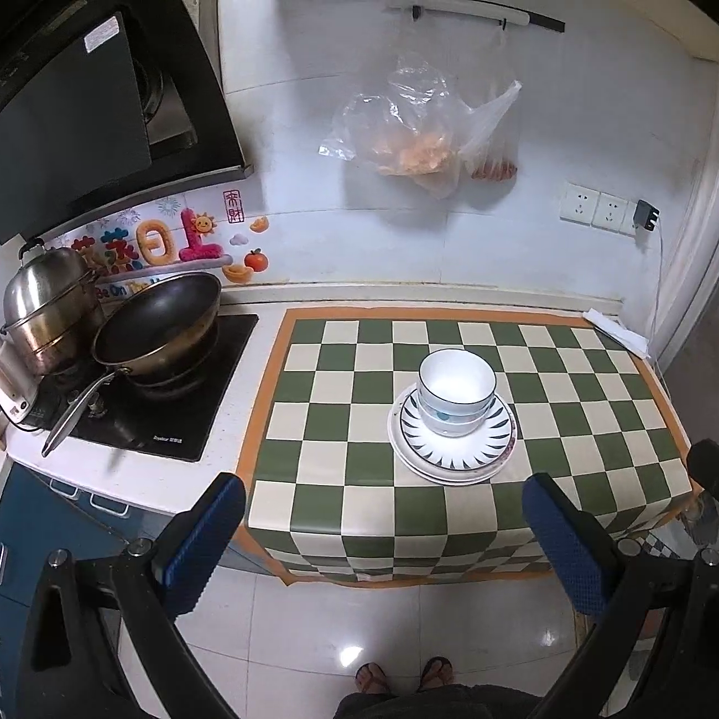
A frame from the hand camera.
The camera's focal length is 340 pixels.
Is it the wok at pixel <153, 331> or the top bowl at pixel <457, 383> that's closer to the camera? The top bowl is nearer.
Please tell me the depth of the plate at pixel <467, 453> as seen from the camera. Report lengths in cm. Approximately 50.9 cm.
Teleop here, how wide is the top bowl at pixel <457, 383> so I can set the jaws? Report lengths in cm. 11.4 cm
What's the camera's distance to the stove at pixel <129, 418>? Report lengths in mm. Roughly 569 mm from the viewpoint.
